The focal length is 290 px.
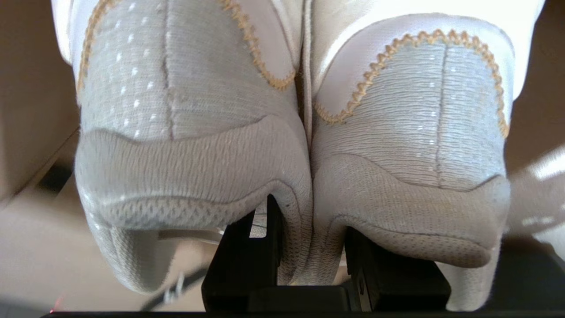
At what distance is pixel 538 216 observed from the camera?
1.359 feet

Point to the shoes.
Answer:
[305, 146]
